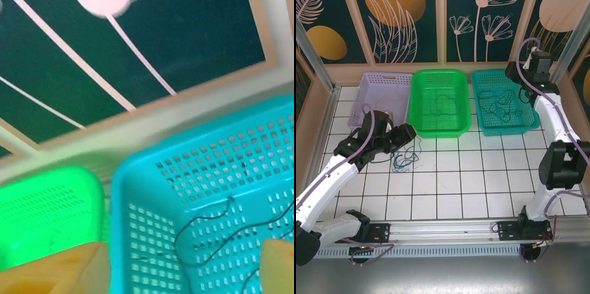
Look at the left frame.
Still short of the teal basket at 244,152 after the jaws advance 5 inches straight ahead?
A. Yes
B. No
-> A
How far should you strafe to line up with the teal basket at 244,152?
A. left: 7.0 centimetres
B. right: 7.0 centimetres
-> B
